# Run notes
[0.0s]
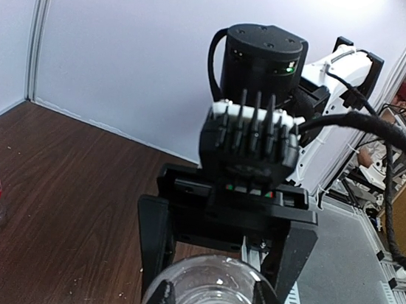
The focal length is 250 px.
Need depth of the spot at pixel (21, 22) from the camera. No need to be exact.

approximately 20 in

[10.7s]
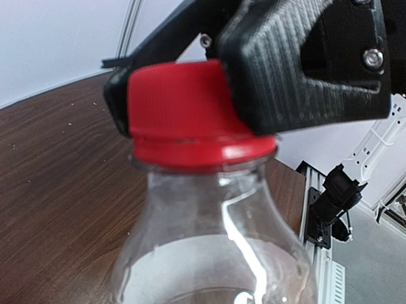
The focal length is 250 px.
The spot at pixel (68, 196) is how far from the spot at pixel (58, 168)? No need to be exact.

approximately 3 in

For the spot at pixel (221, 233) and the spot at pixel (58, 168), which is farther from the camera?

the spot at pixel (58, 168)

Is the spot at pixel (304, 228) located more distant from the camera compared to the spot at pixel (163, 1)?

no

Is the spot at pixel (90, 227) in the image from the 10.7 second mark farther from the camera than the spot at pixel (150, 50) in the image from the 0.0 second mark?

no

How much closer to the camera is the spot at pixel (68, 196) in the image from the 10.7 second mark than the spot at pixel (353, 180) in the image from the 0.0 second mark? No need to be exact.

30 in

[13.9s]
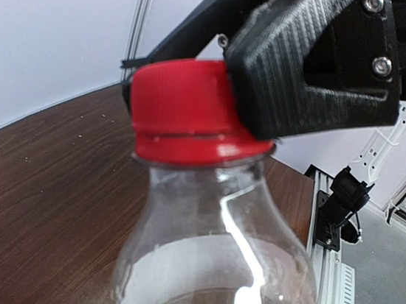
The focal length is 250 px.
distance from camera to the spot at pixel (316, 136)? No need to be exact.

approximately 27 in

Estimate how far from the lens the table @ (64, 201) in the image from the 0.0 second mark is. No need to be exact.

approximately 16 in

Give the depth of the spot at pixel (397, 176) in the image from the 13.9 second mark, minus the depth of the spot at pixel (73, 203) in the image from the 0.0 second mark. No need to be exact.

7 in

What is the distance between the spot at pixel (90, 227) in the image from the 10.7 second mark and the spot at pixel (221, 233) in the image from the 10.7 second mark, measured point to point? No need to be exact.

approximately 13 in

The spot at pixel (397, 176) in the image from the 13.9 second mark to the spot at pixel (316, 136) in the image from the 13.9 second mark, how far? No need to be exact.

approximately 12 in

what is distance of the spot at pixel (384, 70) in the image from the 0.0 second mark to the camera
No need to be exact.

approximately 22 in

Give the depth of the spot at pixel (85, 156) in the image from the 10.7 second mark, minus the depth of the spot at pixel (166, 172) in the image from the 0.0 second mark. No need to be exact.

11 in

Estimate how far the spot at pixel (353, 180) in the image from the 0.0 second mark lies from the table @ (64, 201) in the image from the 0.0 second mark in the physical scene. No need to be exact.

approximately 50 in

